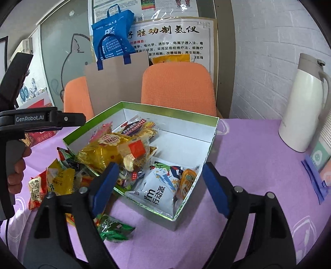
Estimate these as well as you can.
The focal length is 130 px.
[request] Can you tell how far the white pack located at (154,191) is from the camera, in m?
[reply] 0.16
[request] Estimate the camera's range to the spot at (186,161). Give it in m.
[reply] 0.24
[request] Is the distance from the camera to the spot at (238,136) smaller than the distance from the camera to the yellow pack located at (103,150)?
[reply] Nope.
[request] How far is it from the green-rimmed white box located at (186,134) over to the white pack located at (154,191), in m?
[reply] 0.17
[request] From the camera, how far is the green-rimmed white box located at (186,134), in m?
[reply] 0.30
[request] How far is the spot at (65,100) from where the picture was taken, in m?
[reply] 0.81
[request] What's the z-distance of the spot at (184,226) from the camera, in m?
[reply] 0.14
